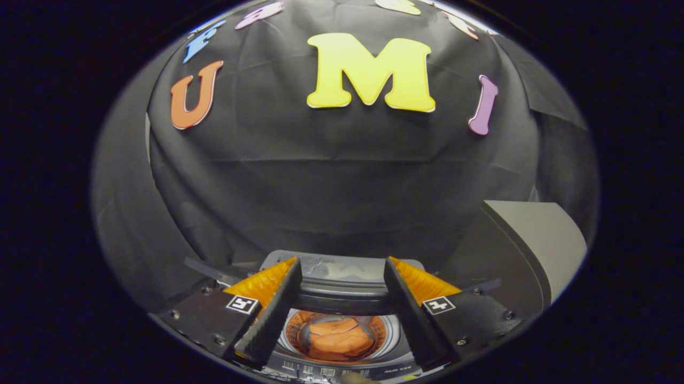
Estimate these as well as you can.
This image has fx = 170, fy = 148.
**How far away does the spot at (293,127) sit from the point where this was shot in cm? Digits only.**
43.3

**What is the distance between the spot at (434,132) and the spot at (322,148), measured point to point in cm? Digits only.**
34.7

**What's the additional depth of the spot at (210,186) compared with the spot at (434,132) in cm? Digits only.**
7.5

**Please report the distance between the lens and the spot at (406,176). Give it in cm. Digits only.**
52.9

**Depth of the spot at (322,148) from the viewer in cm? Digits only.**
47.3

